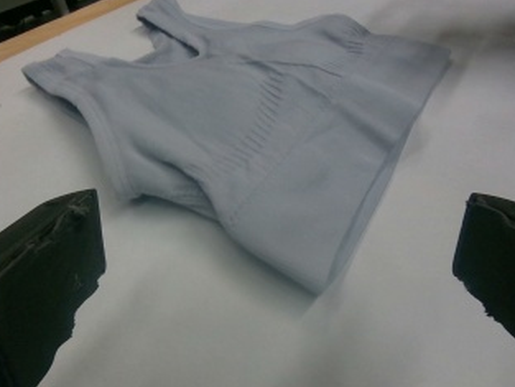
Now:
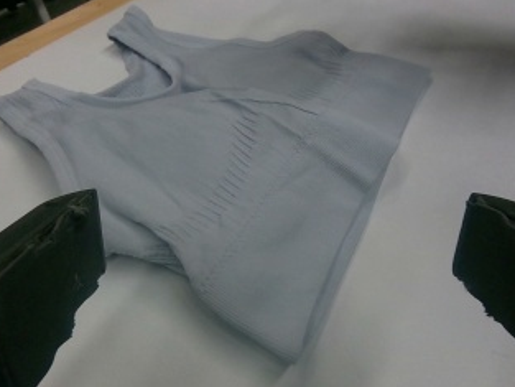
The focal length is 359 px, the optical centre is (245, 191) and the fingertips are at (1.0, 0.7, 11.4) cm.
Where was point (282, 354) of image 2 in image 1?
[308, 286]
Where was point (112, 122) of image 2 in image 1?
[144, 79]
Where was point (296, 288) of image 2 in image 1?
[321, 229]
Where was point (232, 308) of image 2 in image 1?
[260, 240]
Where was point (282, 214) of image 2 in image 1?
[307, 165]
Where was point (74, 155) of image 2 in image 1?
[107, 106]
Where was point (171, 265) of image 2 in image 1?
[199, 208]
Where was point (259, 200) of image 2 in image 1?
[285, 150]
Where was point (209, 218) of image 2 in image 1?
[237, 162]
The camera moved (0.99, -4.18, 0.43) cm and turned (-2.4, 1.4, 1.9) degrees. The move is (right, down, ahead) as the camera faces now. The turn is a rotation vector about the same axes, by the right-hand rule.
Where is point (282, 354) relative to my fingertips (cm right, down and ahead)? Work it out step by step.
In image 1: (308, 286)
Lens distortion: small
With the camera's turn undone = (308, 286) rotated by (2.4, -1.4, -1.9) degrees = (301, 268)
Disparity in y = 268 − 354 = -86 px
Pixels from centre = 268 − 191 = 77 px
Depth = (focal length × move down − pixels from centre × move ahead) / disparity = (359 × (-4.18) − 77 × 0.43) / (-86) = (-1500.62 − 33.11) / (-86) = -1533.73 / (-86) = 17.8 cm
Right of the camera = (x − centre x) × depth / focal length = (282 − 245) × 17.8 / 359 = 1.8 cm
Down from the camera = (y − centre y) × depth / focal length = (354 − 191) × 17.8 / 359 = 8.1 cm
Offset = (right, down, depth) − fingertips = (1.8, 8.1, 17.8) − (1.0, 0.7, 11.4) = (0.8, 7.4, 6.4) cm
Between the fingers? no
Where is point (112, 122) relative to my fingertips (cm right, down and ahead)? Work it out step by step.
In image 1: (144, 79)
Lens distortion: small
With the camera's turn undone = (144, 79) rotated by (2.4, -1.4, -1.9) degrees = (129, 65)
Disparity in y = 65 − 122 = -57 px
Pixels from centre = 65 − 191 = -126 px
Depth = (focal length × move down − pixels from centre × move ahead) / disparity = (359 × (-4.18) − (-126) × 0.43) / (-57) = (-1500.62 − (-54.18)) / (-57) = -1446.44 / (-57) = 25.4 cm
Right of the camera = (x − centre x) × depth / focal length = (112 − 245) × 25.4 / 359 = -9.4 cm
Down from the camera = (y − centre y) × depth / focal length = (122 − 191) × 25.4 / 359 = -4.9 cm
Offset = (right, down, depth) − fingertips = (-9.4, -4.9, 25.4) − (1.0, 0.7, 11.4) = (-10.4, -5.6, 14.0) cm
Between the fingers? no
